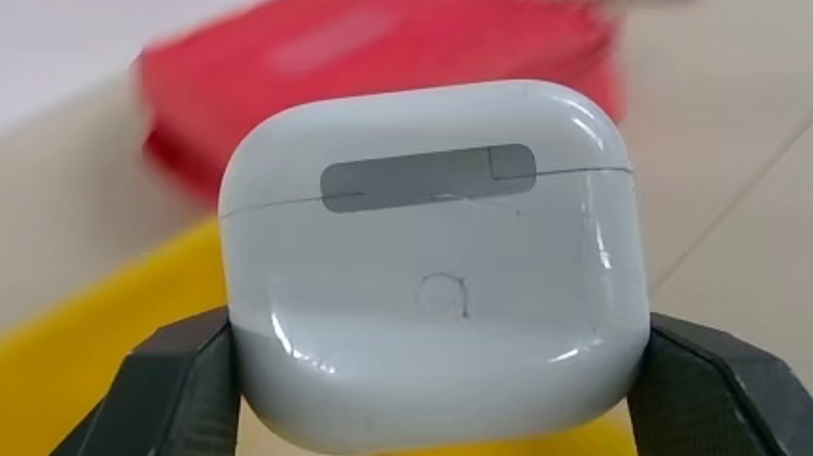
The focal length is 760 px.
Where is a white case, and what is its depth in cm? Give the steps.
Position in the image: (433, 245)
Edge pixels: (227, 291), (639, 243)
Size in pixels = √((639 - 227)² + (291 - 243)²) = 415 px
True size ≈ 5.1 cm
Depth = focal length × true size / size in pixels = 760 × 5.1 / 415 = 9.3 cm
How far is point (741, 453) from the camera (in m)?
0.067
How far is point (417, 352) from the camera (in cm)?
8.9
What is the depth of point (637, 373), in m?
0.095
